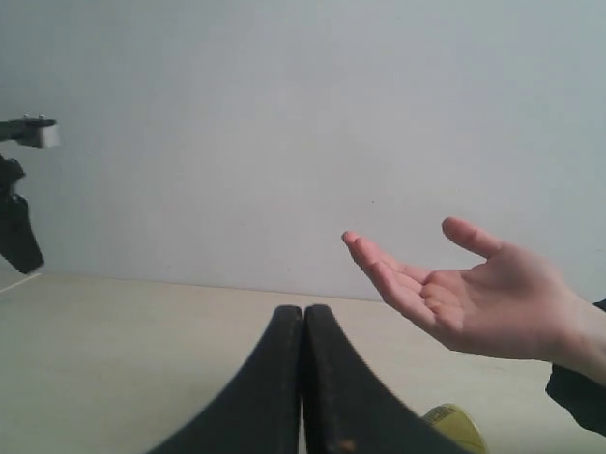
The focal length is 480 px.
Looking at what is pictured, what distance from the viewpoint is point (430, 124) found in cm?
65.1

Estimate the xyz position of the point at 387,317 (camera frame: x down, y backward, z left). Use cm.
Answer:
(13.4, -71.7, -12.5)

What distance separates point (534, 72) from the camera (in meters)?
0.585

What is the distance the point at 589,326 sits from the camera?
0.270 metres

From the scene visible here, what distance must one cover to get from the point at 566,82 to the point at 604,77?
3.9cm

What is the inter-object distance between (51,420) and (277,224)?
0.411m

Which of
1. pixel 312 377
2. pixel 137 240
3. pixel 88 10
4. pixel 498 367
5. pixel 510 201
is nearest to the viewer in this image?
pixel 312 377

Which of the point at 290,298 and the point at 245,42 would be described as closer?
the point at 245,42

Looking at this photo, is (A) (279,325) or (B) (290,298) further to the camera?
(B) (290,298)

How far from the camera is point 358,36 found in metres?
0.648

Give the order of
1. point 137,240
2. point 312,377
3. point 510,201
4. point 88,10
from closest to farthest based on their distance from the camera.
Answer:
point 312,377, point 510,201, point 88,10, point 137,240

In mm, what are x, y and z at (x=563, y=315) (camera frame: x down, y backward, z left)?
(49, -273, -146)

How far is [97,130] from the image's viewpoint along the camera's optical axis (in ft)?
2.872

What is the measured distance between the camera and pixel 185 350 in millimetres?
687

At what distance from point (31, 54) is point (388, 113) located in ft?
2.206

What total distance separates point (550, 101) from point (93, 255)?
0.867 m

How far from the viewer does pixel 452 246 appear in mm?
696

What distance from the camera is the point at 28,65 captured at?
883mm

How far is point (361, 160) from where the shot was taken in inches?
27.78

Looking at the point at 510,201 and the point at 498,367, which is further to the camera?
the point at 510,201

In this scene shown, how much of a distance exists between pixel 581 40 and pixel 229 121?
0.494 m

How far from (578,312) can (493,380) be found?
0.314 metres

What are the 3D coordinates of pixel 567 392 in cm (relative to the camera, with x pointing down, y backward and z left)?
(10.1, -29.9, -16.2)
